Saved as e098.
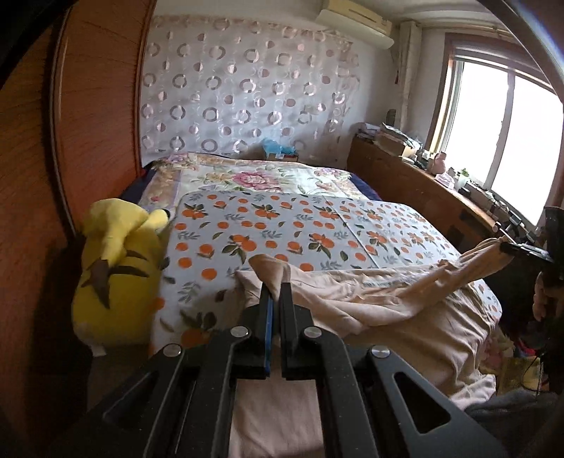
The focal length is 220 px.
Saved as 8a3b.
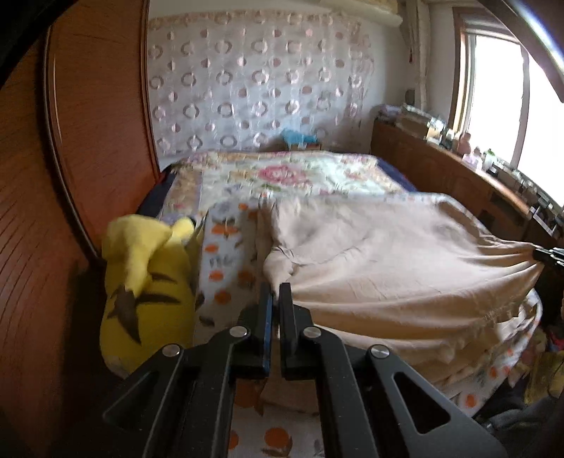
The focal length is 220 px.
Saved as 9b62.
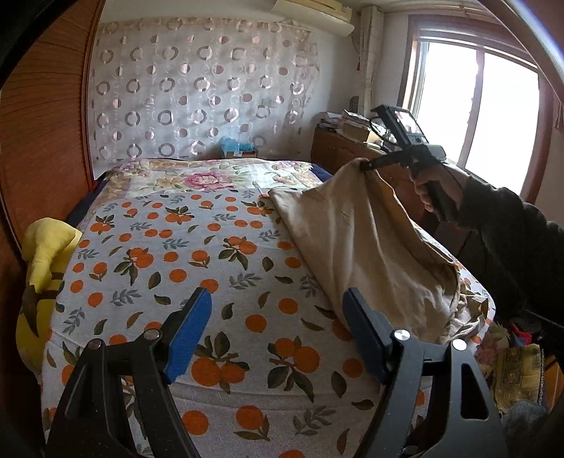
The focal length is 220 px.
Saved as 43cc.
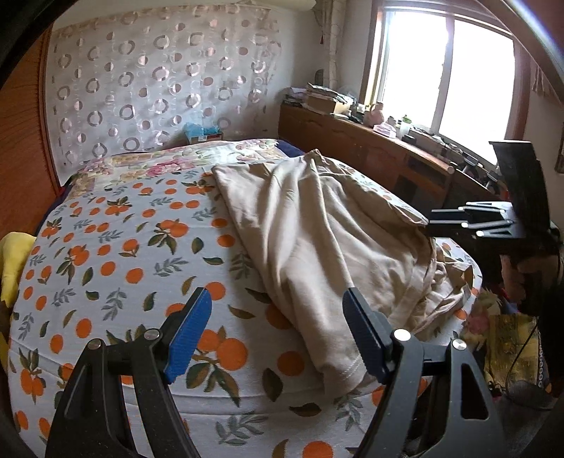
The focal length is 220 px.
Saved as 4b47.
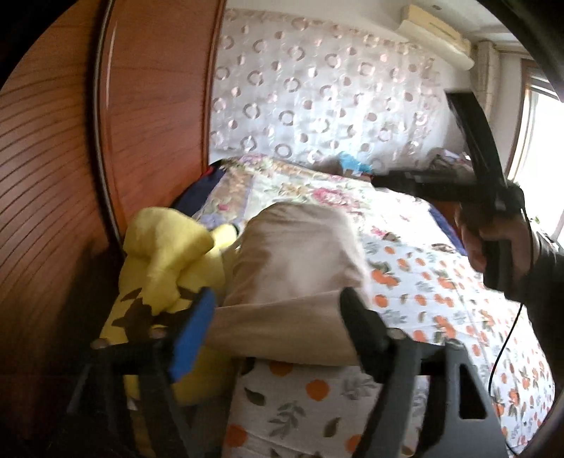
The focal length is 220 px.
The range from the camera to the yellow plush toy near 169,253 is 0.30 m.
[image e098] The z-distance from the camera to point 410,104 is 1.63 m.
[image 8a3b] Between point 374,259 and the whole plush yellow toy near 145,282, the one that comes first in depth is point 374,259.
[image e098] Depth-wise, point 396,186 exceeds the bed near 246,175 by 0.41 m.
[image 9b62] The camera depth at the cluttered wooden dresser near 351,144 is 1.69 m.
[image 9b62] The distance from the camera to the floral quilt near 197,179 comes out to 1.06 m.
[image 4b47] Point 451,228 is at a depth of 1.05 m.
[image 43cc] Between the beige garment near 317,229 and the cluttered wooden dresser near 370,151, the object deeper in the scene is the cluttered wooden dresser.
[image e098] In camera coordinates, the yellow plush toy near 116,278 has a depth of 0.30 m.
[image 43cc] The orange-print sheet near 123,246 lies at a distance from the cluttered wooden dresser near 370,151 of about 1.53 m.
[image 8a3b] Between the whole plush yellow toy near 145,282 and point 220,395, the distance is 0.34 m.
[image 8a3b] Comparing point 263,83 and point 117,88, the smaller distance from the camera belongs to point 117,88.
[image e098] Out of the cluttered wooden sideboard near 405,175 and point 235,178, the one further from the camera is the cluttered wooden sideboard near 405,175.
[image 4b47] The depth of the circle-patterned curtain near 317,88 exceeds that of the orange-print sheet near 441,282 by 1.21 m.
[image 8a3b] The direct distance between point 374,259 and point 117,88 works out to 0.97 m.
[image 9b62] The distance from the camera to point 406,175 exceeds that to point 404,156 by 1.00 m.
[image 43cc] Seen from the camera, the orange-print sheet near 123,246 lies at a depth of 0.20 m.
